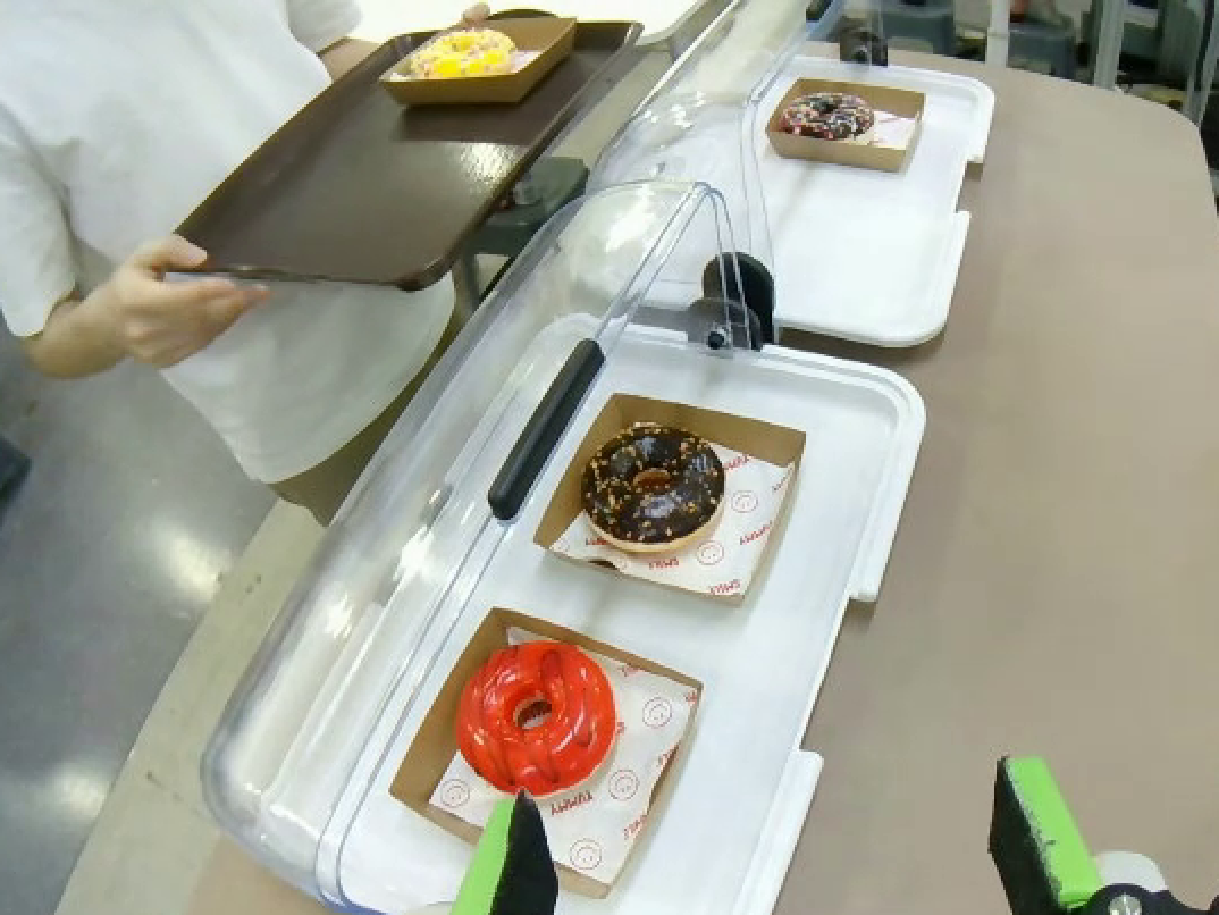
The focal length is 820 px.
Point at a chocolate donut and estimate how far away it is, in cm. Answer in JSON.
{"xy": [654, 487], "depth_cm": 52.3}
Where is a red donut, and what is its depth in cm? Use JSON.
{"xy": [548, 754], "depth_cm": 43.0}
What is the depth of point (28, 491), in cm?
189.3
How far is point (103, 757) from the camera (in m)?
1.432
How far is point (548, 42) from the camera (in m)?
0.584
